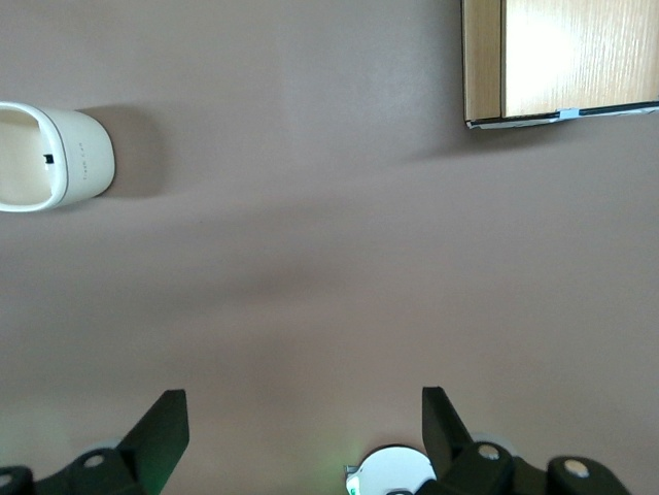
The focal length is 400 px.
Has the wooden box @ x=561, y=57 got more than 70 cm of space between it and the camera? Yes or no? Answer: No
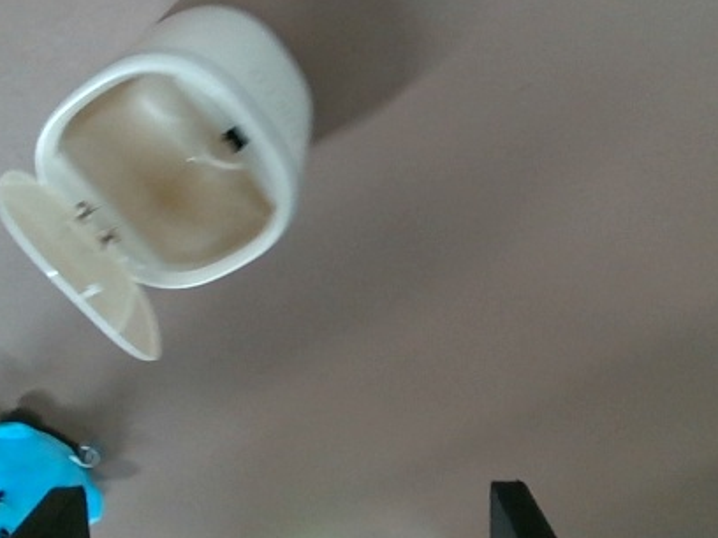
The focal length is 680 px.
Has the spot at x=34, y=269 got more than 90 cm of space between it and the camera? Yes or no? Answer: No
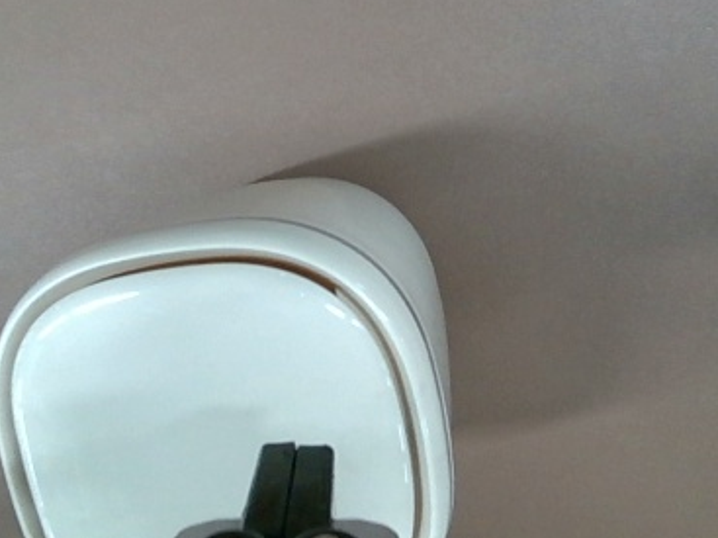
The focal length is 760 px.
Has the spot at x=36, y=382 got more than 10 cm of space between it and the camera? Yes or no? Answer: Yes
